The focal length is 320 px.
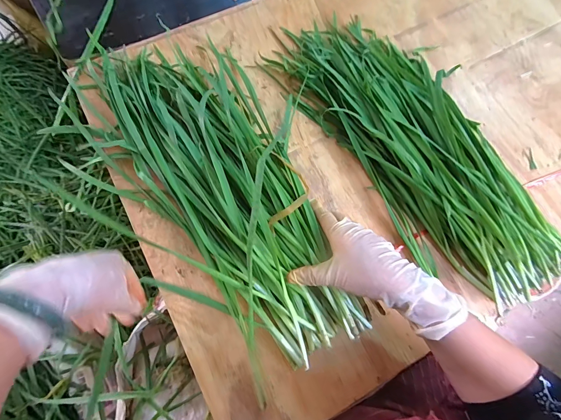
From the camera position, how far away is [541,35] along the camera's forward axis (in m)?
0.546

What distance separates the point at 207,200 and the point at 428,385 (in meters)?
0.346

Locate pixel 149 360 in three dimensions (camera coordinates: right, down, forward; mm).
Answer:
(-178, 205, 431)

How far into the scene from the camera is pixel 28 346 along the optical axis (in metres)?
0.209

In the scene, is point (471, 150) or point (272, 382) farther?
point (471, 150)

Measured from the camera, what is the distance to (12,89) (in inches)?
29.37

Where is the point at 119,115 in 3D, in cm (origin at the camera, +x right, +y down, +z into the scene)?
(-21.5, -12.7, 42.8)

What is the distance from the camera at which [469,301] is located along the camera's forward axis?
15.47 inches

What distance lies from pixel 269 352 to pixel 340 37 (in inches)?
19.15

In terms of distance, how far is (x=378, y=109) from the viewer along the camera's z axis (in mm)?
434

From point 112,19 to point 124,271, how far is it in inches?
19.37

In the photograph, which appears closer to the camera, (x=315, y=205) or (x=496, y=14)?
(x=315, y=205)

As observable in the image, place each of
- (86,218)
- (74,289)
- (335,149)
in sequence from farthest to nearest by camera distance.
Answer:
(86,218) → (335,149) → (74,289)

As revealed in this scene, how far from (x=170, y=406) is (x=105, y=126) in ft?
1.288

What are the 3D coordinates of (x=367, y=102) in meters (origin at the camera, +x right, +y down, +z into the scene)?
(0.121, -0.150, 0.441)

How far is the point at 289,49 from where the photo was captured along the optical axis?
520mm

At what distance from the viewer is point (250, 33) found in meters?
0.536

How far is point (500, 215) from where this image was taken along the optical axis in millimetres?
365

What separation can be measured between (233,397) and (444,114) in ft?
1.401

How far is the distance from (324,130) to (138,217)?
287mm

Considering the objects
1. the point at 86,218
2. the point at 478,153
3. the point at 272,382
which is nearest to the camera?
the point at 272,382

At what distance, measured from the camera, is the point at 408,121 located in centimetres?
42.8

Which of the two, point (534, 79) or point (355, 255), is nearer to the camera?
point (355, 255)
